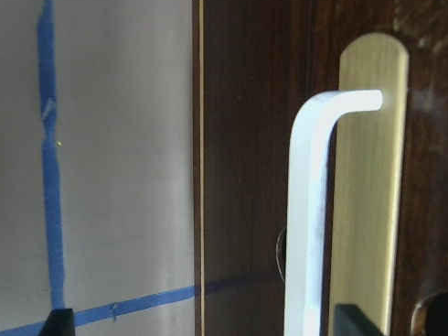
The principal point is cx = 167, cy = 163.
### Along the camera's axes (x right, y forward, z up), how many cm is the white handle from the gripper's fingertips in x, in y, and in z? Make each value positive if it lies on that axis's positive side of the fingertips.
[4.3, -0.2, 7.4]

